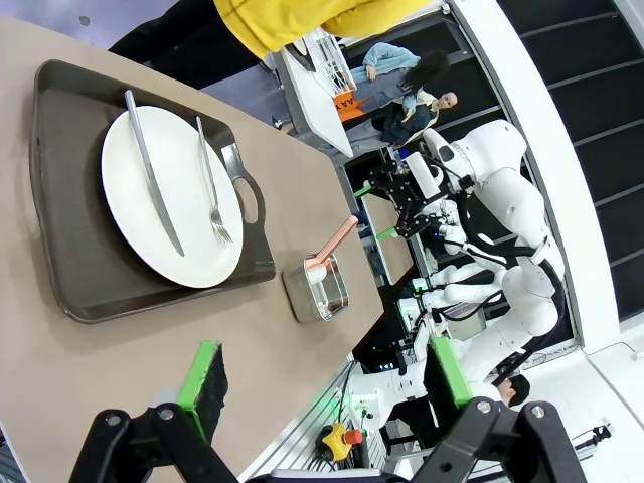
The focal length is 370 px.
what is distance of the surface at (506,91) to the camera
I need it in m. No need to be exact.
Roughly 3.88 m.
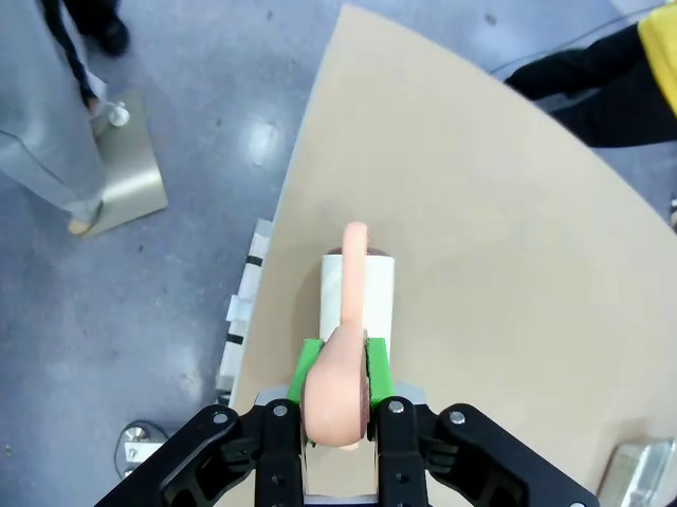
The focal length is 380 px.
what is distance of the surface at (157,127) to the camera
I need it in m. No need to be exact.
Roughly 1.02 m.
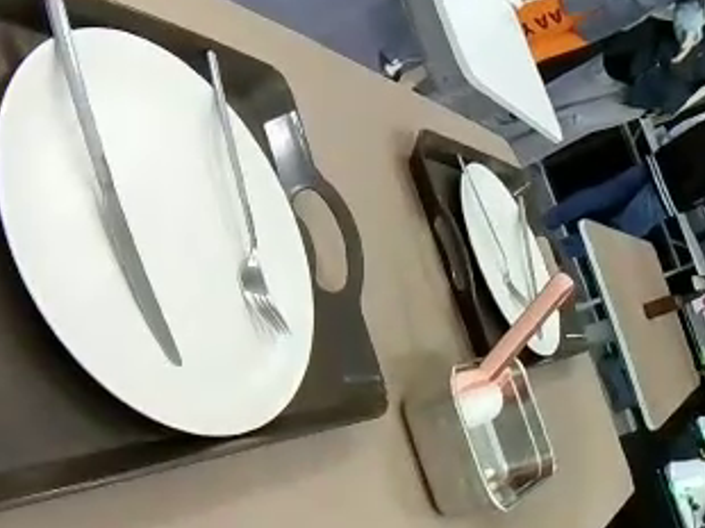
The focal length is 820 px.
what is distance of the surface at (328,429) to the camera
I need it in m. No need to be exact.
Roughly 0.53 m.
